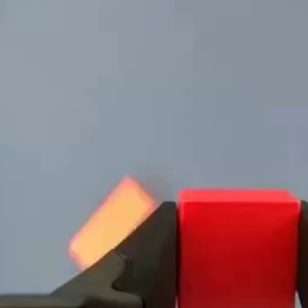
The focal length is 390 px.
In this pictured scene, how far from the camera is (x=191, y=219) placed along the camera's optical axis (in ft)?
0.291

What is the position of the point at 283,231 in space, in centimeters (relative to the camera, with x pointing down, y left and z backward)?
(1.8, -3.1, -8.8)

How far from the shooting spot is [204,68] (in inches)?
11.19

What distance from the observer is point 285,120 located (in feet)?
0.809

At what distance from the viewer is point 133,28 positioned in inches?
12.72

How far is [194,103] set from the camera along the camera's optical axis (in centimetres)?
27.7

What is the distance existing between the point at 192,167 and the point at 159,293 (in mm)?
191

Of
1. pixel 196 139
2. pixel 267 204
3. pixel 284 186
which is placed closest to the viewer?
pixel 267 204

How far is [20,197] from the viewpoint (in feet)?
1.000

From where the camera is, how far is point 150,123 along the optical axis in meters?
0.285

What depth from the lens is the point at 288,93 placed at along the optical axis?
9.93 inches

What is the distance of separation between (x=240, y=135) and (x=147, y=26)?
0.130 meters

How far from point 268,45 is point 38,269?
0.750ft

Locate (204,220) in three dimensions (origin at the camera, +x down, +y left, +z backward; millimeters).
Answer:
(16, -12, -88)

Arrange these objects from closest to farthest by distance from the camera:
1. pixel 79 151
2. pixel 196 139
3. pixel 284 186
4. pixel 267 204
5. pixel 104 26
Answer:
pixel 267 204
pixel 284 186
pixel 196 139
pixel 79 151
pixel 104 26

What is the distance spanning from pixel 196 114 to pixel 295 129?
0.071 m

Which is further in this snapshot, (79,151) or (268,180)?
(79,151)

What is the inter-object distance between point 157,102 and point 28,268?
0.150 meters

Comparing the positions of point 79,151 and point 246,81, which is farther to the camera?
point 79,151

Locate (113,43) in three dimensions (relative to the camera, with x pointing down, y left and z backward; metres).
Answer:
(-0.093, 0.033, -0.326)

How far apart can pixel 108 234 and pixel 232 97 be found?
0.126 metres

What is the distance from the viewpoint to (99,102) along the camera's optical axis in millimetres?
309

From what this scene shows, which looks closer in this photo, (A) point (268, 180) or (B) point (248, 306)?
(B) point (248, 306)
